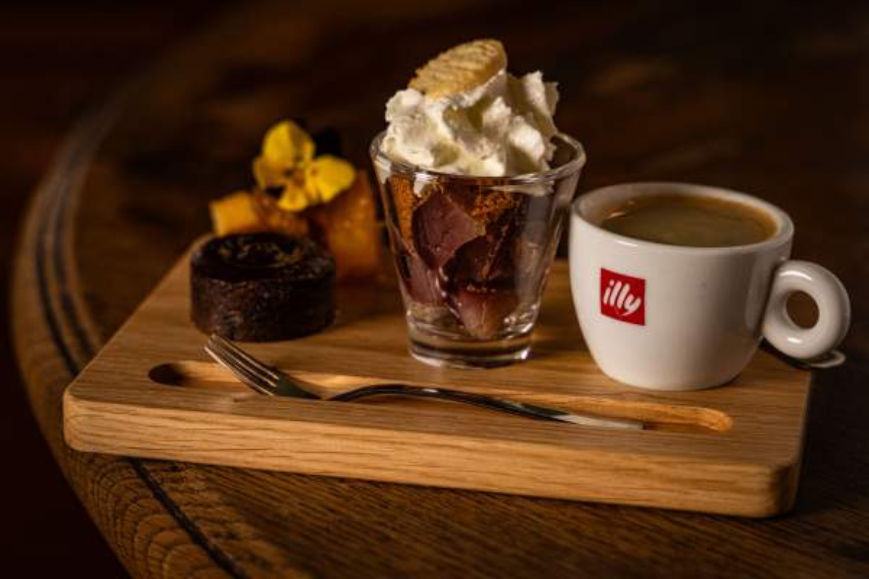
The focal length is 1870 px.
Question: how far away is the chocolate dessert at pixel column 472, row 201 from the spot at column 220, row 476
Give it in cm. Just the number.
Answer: 11.0

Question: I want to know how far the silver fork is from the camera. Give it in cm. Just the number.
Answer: 56.4

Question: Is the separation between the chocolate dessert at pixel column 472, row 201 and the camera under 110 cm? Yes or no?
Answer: Yes

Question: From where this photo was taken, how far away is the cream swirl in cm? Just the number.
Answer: 56.6

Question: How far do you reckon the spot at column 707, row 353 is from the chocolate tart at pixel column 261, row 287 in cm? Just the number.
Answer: 14.3

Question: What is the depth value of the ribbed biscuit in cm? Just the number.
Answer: 56.7

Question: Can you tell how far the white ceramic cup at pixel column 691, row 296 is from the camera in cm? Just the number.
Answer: 54.5

